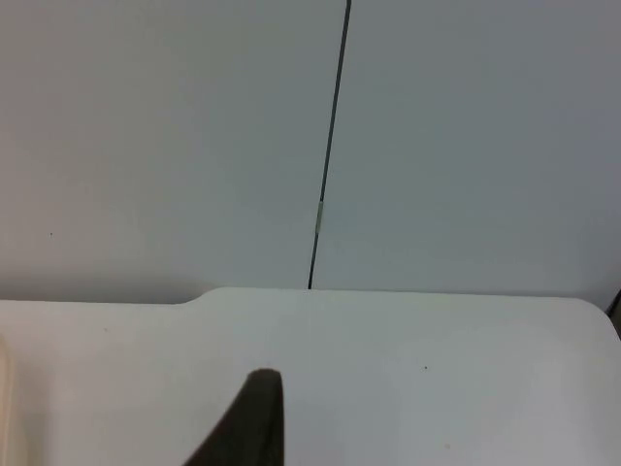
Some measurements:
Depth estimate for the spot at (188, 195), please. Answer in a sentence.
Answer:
Relative to the camera, the spot at (188, 195) sits at a depth of 63.0 cm.
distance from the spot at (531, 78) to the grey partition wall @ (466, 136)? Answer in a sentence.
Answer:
Between the spot at (531, 78) and the grey partition wall @ (466, 136), the distance is 7.9 cm.
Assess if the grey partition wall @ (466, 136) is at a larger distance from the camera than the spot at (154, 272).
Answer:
no
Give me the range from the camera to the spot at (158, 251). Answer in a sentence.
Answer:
The camera depth at the spot at (158, 251) is 68.7 cm.
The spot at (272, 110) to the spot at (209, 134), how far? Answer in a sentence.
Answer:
Measured point to point, the spot at (272, 110) and the spot at (209, 134) are 6.8 cm apart.
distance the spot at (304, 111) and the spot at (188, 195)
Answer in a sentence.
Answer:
The estimated distance from the spot at (188, 195) to the spot at (304, 111) is 15.9 cm.
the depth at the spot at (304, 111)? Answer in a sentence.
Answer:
From the look of it, the spot at (304, 111) is 56.3 cm from the camera.
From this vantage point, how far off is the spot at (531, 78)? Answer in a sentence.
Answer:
The camera is separated from the spot at (531, 78) by 55.0 cm.
